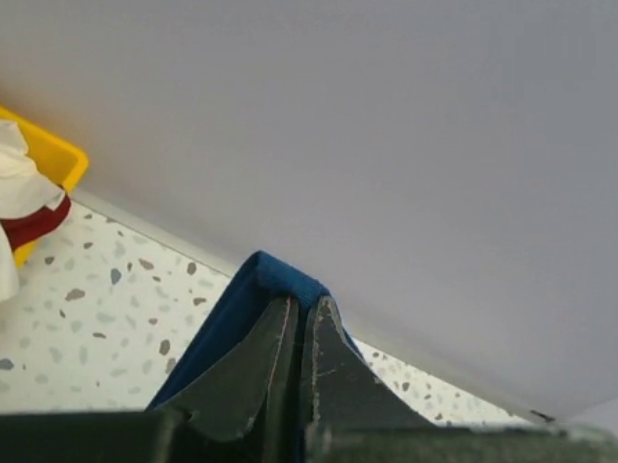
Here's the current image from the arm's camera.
From the viewpoint of this photo, the yellow tray at (51, 158) is 24.9 inches away.
distance from the yellow tray at (51, 158) to the surface at (379, 371) is roughly 21.1 inches
Measured point to point, the surface at (575, 144) and the surface at (167, 337) are 20.2 inches apart.
